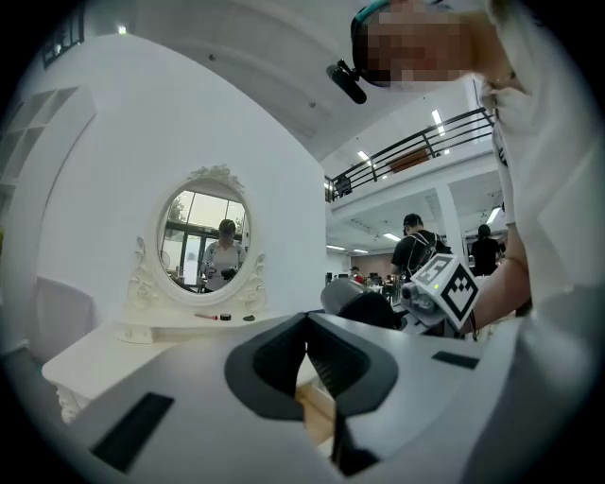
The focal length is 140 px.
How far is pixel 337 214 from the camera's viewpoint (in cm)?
349.1

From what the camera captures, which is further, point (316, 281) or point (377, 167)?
point (377, 167)

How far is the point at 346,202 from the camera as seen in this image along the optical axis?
10.371 feet

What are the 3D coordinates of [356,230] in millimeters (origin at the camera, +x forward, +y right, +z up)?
(4353, 1710, 372)

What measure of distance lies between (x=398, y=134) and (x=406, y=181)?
2.629 meters

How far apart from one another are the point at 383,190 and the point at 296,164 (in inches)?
85.79

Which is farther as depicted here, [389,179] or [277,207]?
[389,179]

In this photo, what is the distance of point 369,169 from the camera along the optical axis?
3127mm

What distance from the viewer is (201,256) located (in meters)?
0.621

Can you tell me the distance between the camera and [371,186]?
104.72 inches

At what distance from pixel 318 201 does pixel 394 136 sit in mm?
4479

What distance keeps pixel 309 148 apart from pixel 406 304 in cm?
534.4

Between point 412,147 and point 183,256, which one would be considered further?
point 412,147

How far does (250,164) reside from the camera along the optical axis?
30.99 inches

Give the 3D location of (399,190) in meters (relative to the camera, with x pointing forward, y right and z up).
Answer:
(2.226, 1.752, 0.936)

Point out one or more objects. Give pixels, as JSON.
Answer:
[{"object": "oval mirror", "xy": [204, 242]}]

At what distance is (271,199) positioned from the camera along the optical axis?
85.8 cm

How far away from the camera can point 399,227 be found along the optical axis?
406.4 centimetres
